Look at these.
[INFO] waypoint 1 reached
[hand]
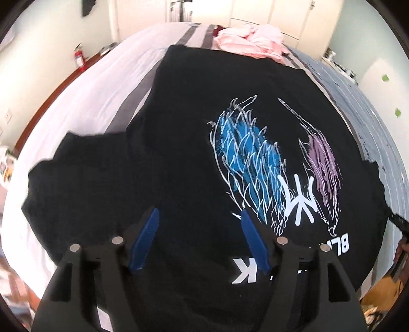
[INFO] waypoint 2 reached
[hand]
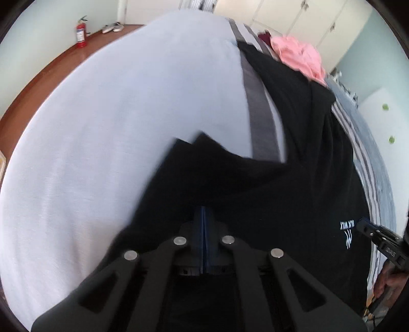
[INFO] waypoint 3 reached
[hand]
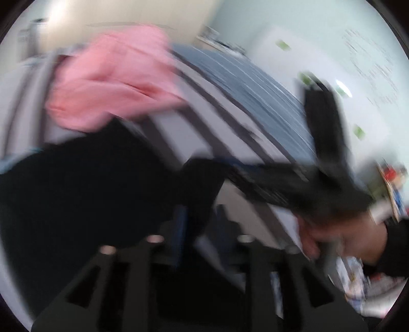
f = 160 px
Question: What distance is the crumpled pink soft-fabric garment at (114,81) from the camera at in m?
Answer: 0.224 m.

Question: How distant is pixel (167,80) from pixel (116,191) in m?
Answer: 0.239 m.

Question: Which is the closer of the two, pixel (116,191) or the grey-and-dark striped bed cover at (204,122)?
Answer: Pixel (116,191).

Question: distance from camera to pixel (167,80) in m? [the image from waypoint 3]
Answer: 0.284 m.

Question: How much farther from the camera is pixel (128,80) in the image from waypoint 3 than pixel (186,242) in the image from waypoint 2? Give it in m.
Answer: 0.152 m.

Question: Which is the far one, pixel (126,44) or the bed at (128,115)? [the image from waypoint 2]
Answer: Pixel (126,44).

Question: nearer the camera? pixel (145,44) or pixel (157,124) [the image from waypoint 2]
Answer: Pixel (157,124).

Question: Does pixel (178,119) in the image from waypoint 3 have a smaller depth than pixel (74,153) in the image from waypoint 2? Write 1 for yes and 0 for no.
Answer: 0

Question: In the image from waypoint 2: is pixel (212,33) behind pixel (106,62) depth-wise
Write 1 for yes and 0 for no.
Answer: 1

